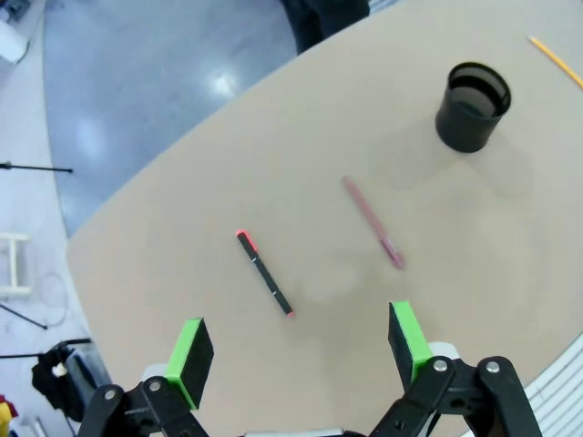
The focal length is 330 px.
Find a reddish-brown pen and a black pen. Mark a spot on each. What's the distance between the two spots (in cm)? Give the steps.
Reddish-brown pen: pixel (373, 223), depth ≈ 41.7 cm
Black pen: pixel (265, 274), depth ≈ 42.9 cm
Gap in the image plane ≈ 15.5 cm
Depth gap = 42.9 − 41.7 = 1.2 cm
Straight-line distance = √(gap in the image plane² + depth gap²) = √(15.5² + 1.2²) = 15.5 cm
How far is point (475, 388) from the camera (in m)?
0.084
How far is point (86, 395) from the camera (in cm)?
129.7
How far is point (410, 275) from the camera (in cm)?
39.8
